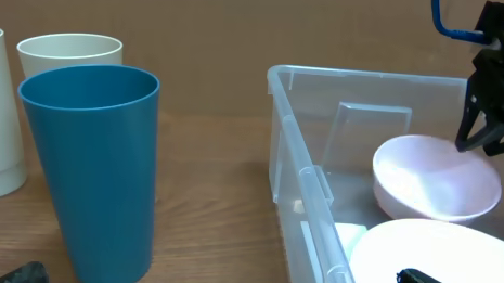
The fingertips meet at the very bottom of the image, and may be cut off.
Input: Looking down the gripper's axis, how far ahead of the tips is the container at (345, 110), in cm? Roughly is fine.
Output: 32
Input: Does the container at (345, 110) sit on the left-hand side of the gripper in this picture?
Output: no
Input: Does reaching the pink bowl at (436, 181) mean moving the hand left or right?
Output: right
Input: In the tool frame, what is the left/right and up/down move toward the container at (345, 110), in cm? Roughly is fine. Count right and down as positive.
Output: (14, 6)
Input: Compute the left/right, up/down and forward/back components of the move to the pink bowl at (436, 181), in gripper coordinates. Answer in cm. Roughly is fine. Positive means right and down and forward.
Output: (23, 12, 26)
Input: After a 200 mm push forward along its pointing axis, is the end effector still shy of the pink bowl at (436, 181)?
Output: yes
